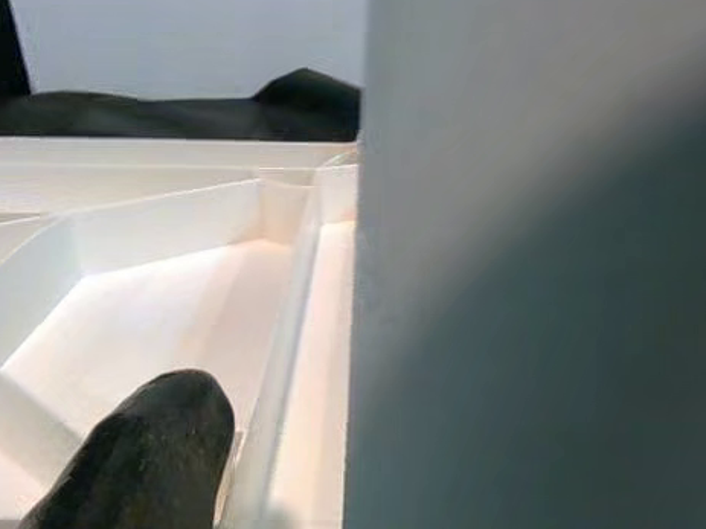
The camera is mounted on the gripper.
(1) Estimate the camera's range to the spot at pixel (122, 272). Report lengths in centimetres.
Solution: Depth: 21.6 cm.
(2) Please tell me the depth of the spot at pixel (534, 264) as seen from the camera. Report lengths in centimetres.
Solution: 6.5 cm, roughly.
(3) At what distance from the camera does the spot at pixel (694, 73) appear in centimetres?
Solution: 6.9 cm from the camera.
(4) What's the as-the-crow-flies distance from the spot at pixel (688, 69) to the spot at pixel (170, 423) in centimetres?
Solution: Straight line: 8.0 cm.
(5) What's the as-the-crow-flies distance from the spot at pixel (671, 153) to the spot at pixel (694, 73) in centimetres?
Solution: Somewhere around 1.6 cm.
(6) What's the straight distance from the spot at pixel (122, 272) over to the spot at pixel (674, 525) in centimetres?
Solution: Somewhere around 19.4 cm.
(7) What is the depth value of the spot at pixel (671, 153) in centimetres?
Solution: The depth is 5.9 cm.
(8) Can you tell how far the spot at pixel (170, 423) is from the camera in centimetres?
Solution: I'd estimate 8.2 cm.
